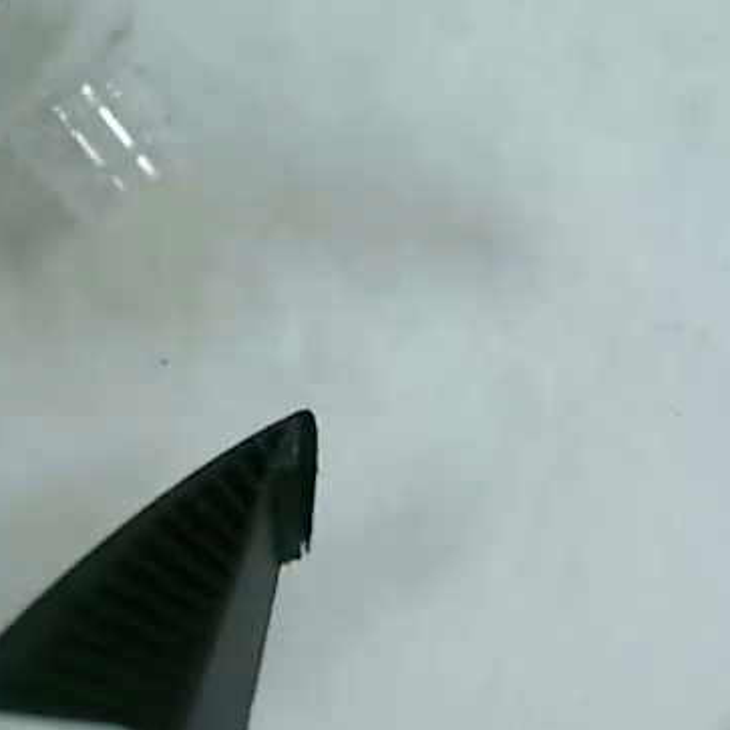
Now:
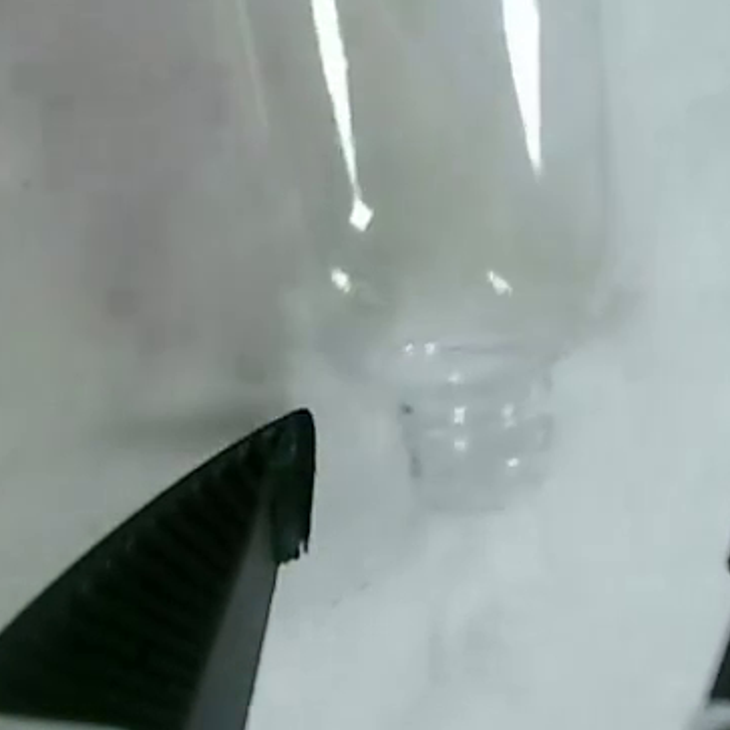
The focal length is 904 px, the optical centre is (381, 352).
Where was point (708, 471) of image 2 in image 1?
[474, 154]
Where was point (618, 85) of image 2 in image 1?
out of view
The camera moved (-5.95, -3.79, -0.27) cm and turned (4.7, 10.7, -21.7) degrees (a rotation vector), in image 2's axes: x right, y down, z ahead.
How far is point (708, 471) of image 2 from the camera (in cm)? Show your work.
Match in image 1: (474, 154)
Lens distortion: small
With the camera's turn undone = (474, 154) rotated by (-4.7, -10.7, 21.7) degrees = (360, 246)
Disparity in x = 360 - 708 = -348 px
Pixels from centre = 360 - 381 = -21 px
Depth = (focal length * move right - pixels from centre * move ahead) / disparity = (904 * (-5.95) - (-21) * (-0.27)) / (-348) = (-5378.8 - 5.67) / (-348) = -5384.47 / (-348) = 15.5 cm
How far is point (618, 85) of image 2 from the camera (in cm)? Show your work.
Match in image 1: out of view, so can't triangulate
Estimated depth ~ 13.2 cm
